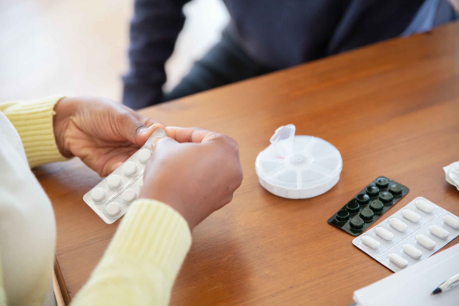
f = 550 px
The blister pack of dark green capsule at 368,205 to pixel 457,204, how far? About 0.089 metres, straight-line.
For this image, determine the depth of the pill organizer lid. Approximately 0.622 metres.
Estimate the real-world distance between the yellow ribbed cuff at 153,236 and the pill organizer lid at 298,164. About 0.212 metres apart.
What depth does the camera see the yellow ribbed cuff at 153,236 at? Somewhere near 0.480 metres.
Find the distance between the blister pack of dark green capsule at 368,205 and the camera. About 0.576 metres from the camera.
In the actual world, pixel 74,219 is how far from pixel 385,5? Around 0.625 metres, point to point.
is pixel 378,189 behind pixel 385,5 depth-wise
Reply YES or NO. NO.
the depth at pixel 74,219? It's roughly 0.609 metres from the lens.
